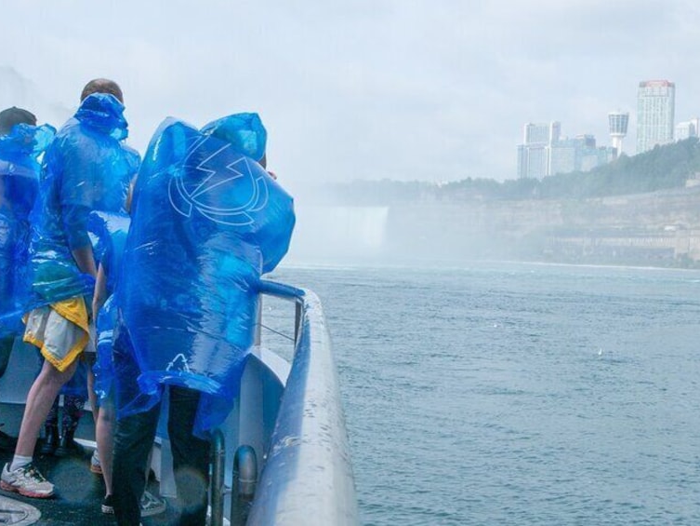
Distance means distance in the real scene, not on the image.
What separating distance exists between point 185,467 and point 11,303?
1.61 m

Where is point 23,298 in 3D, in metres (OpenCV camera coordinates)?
(-1.16, 0.13, 3.36)

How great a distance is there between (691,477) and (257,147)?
16.8 m

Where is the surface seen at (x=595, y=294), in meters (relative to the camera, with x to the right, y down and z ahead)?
(16.97, 2.19, 65.90)

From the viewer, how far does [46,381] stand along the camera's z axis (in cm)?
322

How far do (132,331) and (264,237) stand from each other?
0.40 meters

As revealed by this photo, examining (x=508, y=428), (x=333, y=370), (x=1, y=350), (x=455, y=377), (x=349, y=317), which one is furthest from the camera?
(x=349, y=317)

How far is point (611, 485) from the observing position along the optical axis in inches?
643

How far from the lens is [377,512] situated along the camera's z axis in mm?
13393

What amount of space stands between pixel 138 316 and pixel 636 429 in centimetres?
2002

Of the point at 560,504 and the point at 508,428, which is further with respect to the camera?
the point at 508,428

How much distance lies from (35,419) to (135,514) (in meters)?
0.88

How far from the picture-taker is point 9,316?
12.2 ft

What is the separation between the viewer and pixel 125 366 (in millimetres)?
2417

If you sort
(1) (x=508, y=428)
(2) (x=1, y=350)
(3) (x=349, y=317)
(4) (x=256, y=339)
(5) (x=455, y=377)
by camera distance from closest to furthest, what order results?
(4) (x=256, y=339) → (2) (x=1, y=350) → (1) (x=508, y=428) → (5) (x=455, y=377) → (3) (x=349, y=317)

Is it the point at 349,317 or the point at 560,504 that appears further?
the point at 349,317

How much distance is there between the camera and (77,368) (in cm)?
362

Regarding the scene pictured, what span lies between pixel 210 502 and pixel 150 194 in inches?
31.8

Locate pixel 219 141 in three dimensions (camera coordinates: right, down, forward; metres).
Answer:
(-0.33, -0.31, 2.41)

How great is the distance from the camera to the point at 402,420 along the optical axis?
1930 centimetres

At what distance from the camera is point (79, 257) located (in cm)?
305

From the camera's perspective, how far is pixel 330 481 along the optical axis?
896mm

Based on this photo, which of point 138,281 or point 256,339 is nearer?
point 138,281
